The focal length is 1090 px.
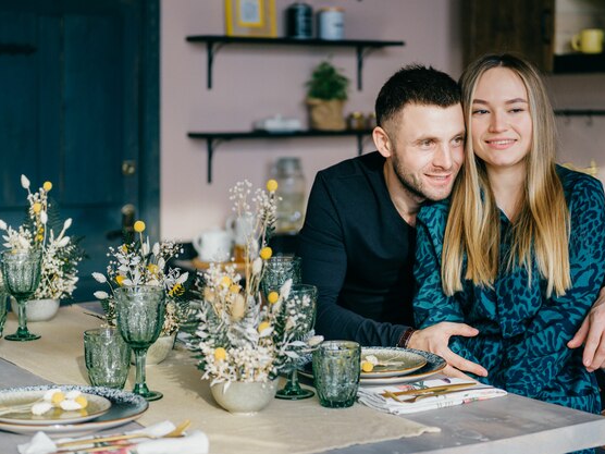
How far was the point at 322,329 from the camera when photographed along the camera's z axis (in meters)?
2.53

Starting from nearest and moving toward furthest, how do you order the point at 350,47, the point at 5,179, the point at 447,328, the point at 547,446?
1. the point at 547,446
2. the point at 447,328
3. the point at 5,179
4. the point at 350,47

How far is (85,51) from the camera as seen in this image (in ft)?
14.3

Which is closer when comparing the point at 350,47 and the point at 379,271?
the point at 379,271

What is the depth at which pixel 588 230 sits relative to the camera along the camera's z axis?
245cm

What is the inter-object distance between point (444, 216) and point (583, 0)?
230 centimetres

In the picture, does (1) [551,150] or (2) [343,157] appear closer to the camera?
(1) [551,150]

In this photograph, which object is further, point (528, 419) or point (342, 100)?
point (342, 100)

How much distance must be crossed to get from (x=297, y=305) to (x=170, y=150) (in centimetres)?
260

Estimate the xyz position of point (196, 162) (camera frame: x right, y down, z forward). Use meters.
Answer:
(-0.44, -0.27, 4.57)

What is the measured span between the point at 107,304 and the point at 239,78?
255 centimetres

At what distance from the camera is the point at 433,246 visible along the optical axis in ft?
8.37

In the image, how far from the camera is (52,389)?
6.22 feet

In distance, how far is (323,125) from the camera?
481 cm

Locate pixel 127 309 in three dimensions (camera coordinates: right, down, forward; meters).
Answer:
(-0.30, 0.14, 1.90)

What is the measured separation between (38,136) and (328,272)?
1.98 meters

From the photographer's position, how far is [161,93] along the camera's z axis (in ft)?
14.7

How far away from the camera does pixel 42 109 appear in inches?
169

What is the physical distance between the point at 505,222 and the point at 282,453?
3.57 feet

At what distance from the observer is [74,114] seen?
435 cm

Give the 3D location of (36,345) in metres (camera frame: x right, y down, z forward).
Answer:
(-0.59, 0.26, 2.41)

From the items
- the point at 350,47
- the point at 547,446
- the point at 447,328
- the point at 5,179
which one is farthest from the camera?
the point at 350,47

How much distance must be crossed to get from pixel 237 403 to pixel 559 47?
315 centimetres
